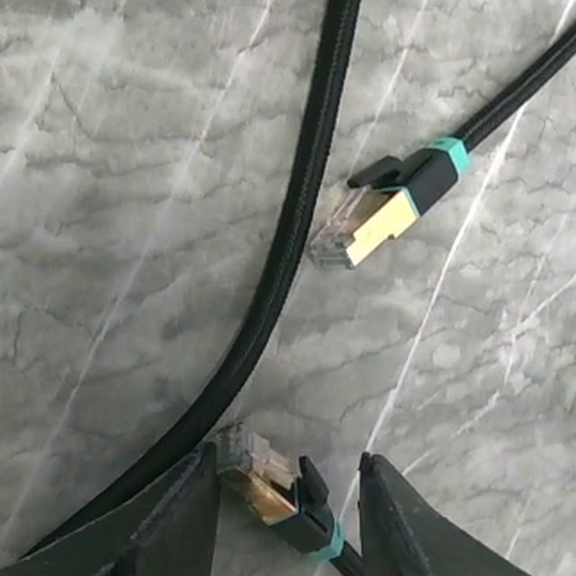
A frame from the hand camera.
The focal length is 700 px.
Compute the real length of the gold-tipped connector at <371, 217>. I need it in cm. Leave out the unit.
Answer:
2.4
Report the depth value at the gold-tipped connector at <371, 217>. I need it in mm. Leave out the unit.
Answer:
148
